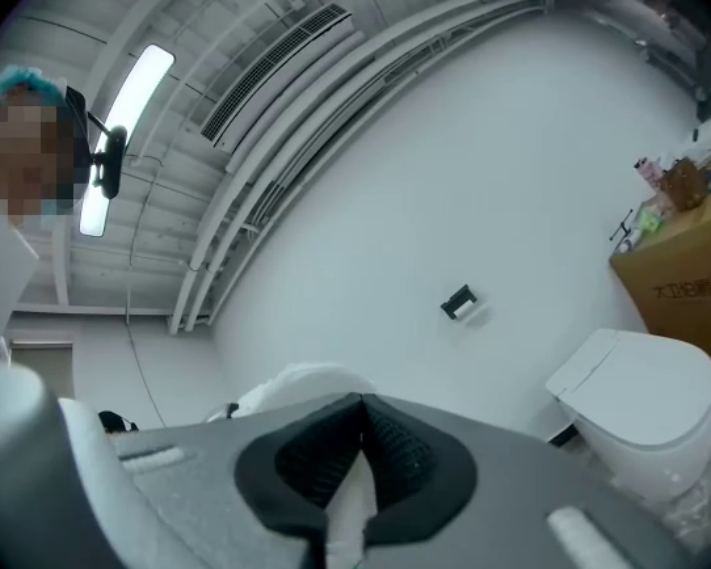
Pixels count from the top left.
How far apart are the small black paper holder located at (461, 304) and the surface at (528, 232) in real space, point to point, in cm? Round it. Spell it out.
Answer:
fifty-nine centimetres
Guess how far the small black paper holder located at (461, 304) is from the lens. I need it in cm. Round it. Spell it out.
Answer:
ninety-eight centimetres
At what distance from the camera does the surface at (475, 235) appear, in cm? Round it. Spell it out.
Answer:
one hundred three centimetres
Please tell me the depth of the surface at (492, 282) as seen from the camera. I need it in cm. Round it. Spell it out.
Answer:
ninety-six centimetres
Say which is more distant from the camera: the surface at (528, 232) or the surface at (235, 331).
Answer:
the surface at (235, 331)
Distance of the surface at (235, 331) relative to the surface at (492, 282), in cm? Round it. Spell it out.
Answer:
two hundred thirty-nine centimetres
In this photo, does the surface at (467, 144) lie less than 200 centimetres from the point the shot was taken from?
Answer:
yes
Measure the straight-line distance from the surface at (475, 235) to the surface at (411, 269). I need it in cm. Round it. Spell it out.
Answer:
forty-four centimetres
